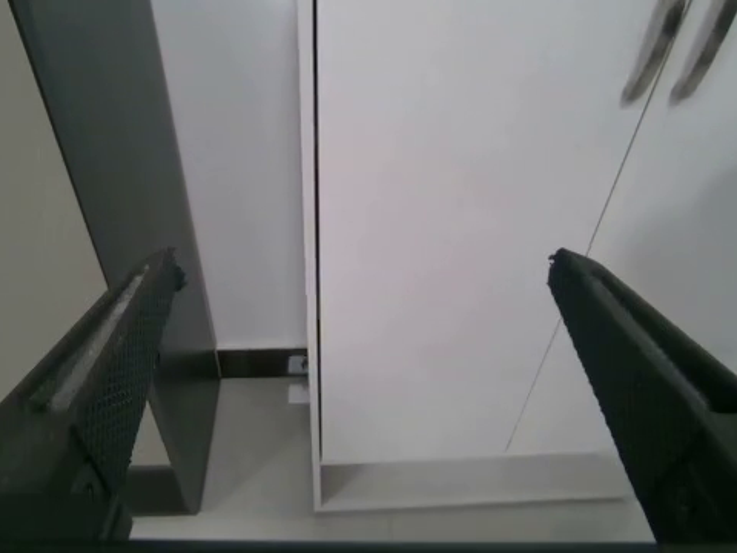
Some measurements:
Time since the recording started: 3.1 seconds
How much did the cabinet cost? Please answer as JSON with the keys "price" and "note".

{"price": null, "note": "The photo can't show what the cabinet cost."}

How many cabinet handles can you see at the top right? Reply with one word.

Two

When you look at this picture and think about how far things are from the camera, which would you say is nearer, point (616, 526) or point (536, 232)?

Point (536, 232).

Give the 3D distance separating the floor at (251, 446) and point (536, 232).

50.7 cm.

distance from camera to the floor at (251, 446)?

70.6 cm.

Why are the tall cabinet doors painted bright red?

They're white, not red.

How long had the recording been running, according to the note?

It had been running for 3.1 seconds.

